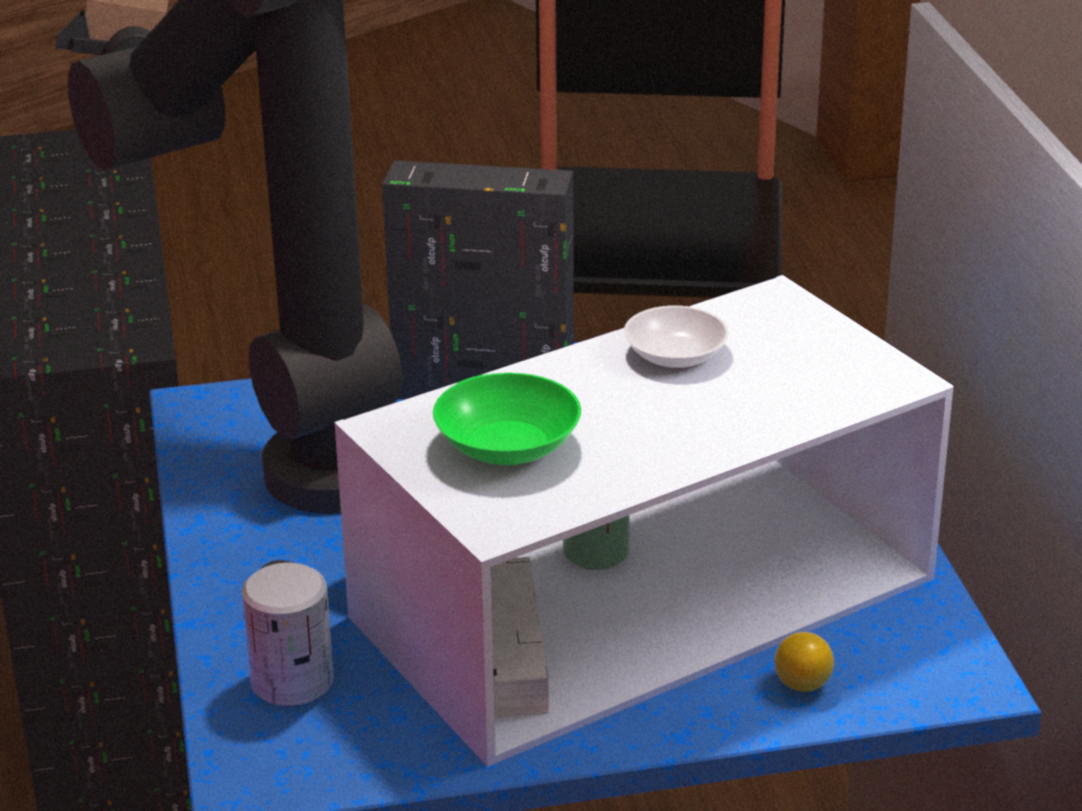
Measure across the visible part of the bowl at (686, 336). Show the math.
Physical span ≈ 9.4 cm
Endpoints: (626, 336), (728, 336)
Apparent span = 728 - 626 = 102 px
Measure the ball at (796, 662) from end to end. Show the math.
Physical span ≈ 5.1 cm
Endpoints: (774, 662), (833, 662)
Apparent span = 833 - 774 = 59 px
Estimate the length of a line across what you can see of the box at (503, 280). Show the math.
Physical span ≈ 19.7 cm
Endpoints: (387, 280), (573, 280)
Apparent span = 573 - 387 = 186 px
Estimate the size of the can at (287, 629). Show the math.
Physical span ≈ 12.7 cm
Endpoints: (282, 563), (293, 706)
Apparent span = √((293 - 282)² + (706 - 563)²) = 143 px
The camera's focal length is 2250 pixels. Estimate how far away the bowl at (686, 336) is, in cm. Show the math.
Distance = focal length · physical span / apparent span = 2250 · 9.4 / 102 = 207.4 cm
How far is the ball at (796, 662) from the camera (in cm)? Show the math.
Distance = focal length · physical span / apparent span = 2250 · 5.1 / 59 = 194.5 cm
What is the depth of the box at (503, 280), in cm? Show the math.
Distance = focal length · physical span / apparent span = 2250 · 19.7 / 186 = 238.3 cm
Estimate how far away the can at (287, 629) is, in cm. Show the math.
Distance = focal length · physical span / apparent span = 2250 · 12.7 / 143 = 199.8 cm
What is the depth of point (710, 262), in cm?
365.9
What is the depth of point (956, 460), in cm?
244.2
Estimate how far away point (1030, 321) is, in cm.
218.9
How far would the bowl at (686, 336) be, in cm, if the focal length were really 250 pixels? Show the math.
Distance = focal length · physical span / apparent span = 250 · 9.4 / 102 = 23.0 cm
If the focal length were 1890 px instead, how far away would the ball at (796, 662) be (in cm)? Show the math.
Distance = focal length · physical span / apparent span = 1890 · 5.1 / 59 = 163.4 cm
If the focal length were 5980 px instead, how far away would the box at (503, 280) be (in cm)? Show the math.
Distance = focal length · physical span / apparent span = 5980 · 19.7 / 186 = 633.4 cm
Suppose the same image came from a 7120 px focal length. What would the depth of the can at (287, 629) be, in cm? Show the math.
Distance = focal length · physical span / apparent span = 7120 · 12.7 / 143 = 632.3 cm
